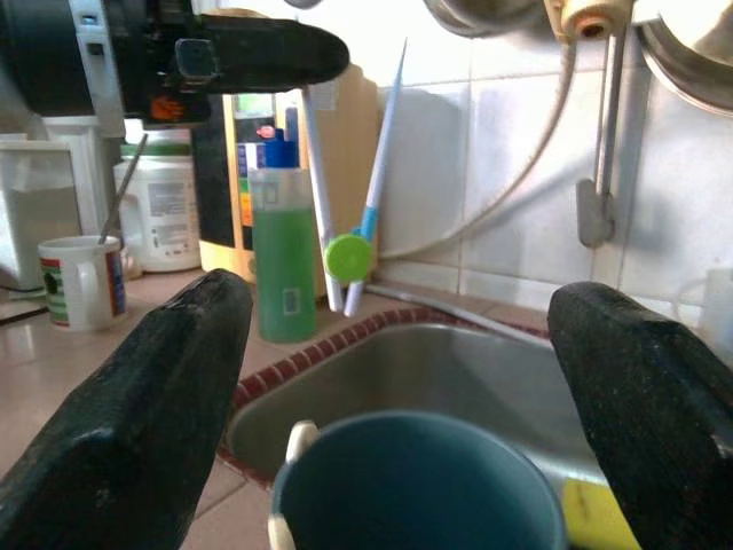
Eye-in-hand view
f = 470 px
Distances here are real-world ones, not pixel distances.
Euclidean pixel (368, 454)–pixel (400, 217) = 507 millimeters
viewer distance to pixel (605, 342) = 78 millimeters
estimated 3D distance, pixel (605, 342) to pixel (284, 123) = 482 millimeters
